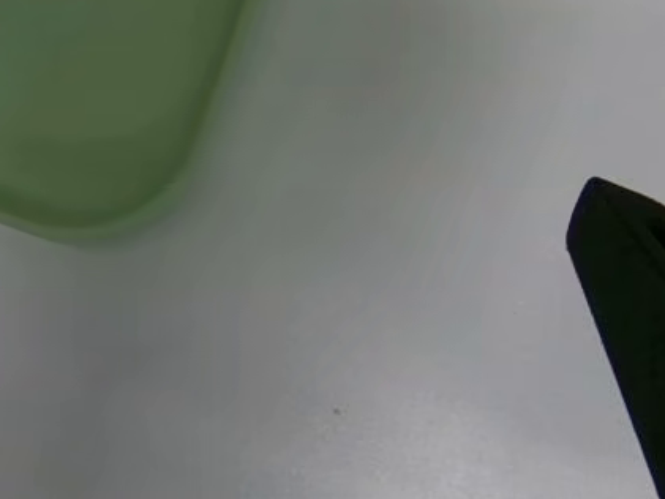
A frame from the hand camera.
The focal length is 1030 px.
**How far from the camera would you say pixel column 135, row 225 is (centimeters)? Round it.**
about 24 cm

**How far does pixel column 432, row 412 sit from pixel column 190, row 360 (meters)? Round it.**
about 0.06 m

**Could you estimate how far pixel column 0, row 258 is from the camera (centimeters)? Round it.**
about 24 cm

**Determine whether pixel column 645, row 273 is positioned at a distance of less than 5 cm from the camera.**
no

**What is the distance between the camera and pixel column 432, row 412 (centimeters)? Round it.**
about 24 cm

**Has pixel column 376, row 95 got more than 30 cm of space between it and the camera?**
no

